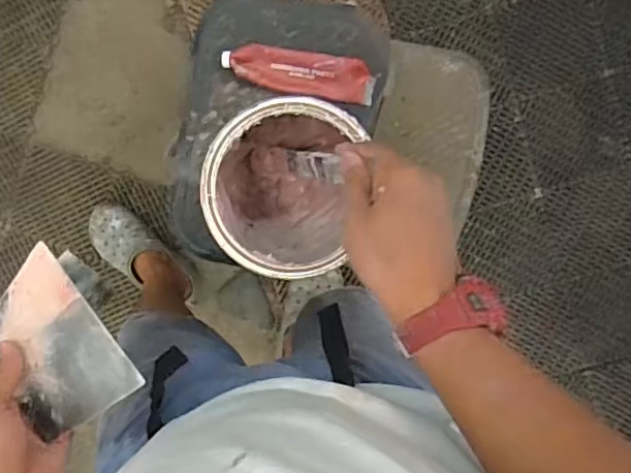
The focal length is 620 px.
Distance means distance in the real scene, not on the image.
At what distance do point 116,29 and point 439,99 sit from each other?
28.54 inches

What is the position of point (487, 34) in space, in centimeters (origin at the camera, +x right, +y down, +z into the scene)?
(35.6, -42.2, 134.0)

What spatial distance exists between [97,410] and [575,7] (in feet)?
4.244

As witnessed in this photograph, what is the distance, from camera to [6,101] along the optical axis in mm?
1304

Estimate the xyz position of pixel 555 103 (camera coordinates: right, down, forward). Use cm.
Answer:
(49.7, -27.8, 135.6)

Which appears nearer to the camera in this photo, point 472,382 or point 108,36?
point 472,382

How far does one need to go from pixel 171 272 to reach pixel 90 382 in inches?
31.24

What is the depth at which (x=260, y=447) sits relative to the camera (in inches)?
13.58

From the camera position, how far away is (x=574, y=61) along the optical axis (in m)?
1.351

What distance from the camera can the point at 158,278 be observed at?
1.209 m

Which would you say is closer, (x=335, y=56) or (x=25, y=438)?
(x=25, y=438)

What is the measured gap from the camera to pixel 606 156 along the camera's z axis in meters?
1.385

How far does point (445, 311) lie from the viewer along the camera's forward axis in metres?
0.433

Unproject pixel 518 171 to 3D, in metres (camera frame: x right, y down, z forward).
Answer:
(0.430, -0.137, 1.374)

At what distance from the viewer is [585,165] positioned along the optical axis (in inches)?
54.59

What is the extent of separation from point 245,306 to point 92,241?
0.368 meters

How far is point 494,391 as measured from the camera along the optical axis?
0.397 metres

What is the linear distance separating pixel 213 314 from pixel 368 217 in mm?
980

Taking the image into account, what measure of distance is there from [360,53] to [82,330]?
0.459 m

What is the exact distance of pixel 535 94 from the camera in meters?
1.347

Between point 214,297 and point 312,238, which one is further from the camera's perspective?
point 214,297

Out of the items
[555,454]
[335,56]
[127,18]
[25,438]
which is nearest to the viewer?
[555,454]

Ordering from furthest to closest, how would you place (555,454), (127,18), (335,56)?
(127,18), (335,56), (555,454)
